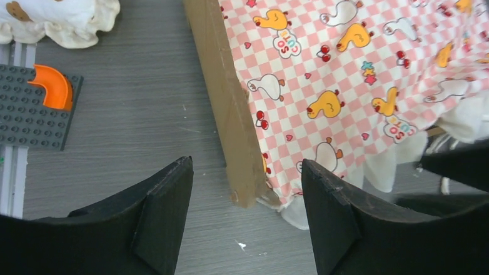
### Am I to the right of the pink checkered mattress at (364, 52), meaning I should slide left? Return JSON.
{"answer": false}

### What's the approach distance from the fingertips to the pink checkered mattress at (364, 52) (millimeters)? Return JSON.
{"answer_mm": 226}

